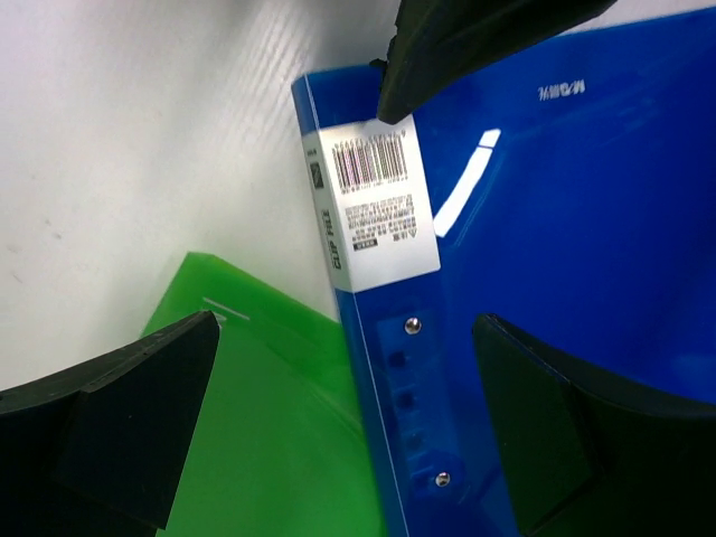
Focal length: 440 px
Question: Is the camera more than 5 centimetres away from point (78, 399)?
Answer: yes

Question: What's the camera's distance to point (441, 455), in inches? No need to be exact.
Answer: 9 inches

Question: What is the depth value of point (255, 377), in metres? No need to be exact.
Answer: 0.21 metres

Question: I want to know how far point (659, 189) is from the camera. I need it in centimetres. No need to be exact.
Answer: 22 centimetres

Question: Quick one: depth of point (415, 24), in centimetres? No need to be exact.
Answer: 12 centimetres

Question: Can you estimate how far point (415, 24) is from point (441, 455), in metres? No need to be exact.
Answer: 0.20 metres

